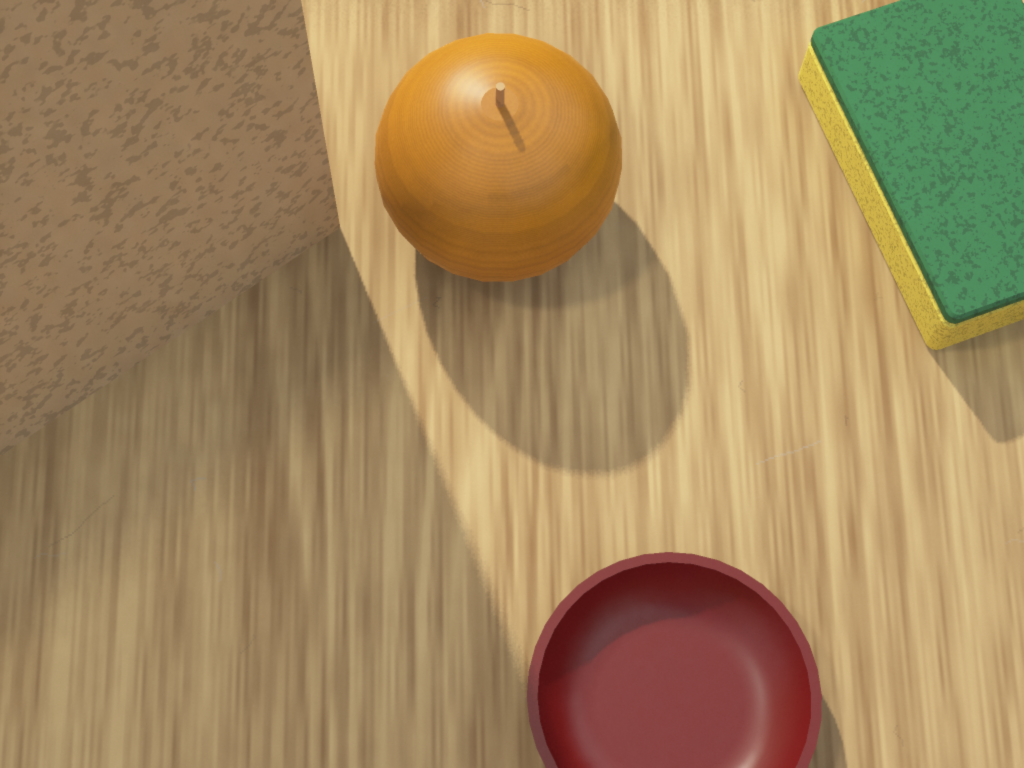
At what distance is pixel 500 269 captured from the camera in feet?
1.729

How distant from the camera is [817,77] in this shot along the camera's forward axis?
0.570m

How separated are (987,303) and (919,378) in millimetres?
35

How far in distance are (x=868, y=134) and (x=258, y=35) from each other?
20.3 centimetres

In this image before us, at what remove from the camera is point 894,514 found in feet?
1.777

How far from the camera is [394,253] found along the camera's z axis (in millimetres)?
567

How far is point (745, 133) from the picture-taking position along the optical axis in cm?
58.3

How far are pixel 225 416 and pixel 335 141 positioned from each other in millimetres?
98

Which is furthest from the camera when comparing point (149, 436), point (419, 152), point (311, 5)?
point (311, 5)

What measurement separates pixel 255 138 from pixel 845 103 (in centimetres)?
18.7

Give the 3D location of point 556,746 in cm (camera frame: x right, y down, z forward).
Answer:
(1.2, 10.2, 50.5)

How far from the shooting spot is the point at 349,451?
545 mm

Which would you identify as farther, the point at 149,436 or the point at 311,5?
the point at 311,5

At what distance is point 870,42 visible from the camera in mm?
561

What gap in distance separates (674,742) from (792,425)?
10.4 centimetres

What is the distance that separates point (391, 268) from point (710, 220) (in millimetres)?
102

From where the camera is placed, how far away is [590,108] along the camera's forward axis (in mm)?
518

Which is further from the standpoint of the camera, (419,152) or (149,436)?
(149,436)

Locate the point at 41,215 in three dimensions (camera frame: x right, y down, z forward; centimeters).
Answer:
(-11.6, -4.2, 44.4)

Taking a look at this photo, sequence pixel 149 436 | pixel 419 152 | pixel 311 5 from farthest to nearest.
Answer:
pixel 311 5, pixel 149 436, pixel 419 152

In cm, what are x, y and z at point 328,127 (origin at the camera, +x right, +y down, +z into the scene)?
(-5.9, -8.3, 58.1)

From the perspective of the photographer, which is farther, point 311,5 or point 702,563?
point 311,5

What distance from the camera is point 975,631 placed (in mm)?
530
